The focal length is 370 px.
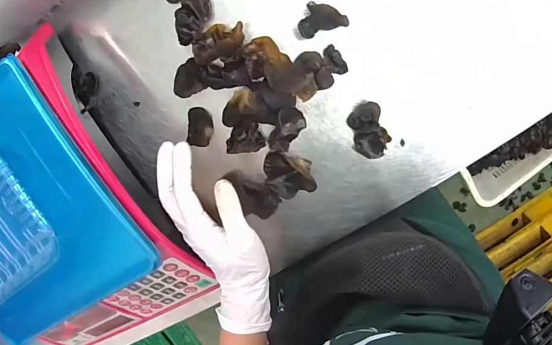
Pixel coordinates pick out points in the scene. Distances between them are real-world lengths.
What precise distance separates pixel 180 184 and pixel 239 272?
0.092 m

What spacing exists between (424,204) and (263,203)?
248 mm

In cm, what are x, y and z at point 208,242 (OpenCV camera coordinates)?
(-5.9, 6.1, 31.6)

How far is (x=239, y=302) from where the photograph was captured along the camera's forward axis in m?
0.328

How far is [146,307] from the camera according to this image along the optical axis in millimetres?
386

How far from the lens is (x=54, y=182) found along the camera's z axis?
26.5 cm

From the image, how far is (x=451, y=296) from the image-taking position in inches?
12.70

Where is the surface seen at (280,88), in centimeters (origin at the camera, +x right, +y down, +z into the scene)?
(0.4, -7.4, 32.1)

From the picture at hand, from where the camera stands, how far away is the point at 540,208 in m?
1.193

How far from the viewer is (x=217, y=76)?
330mm

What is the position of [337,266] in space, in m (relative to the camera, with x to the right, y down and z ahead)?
(0.061, 0.093, 0.357)

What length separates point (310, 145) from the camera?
1.195ft

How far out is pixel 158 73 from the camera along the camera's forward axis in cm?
33.7

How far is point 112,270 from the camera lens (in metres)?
0.301
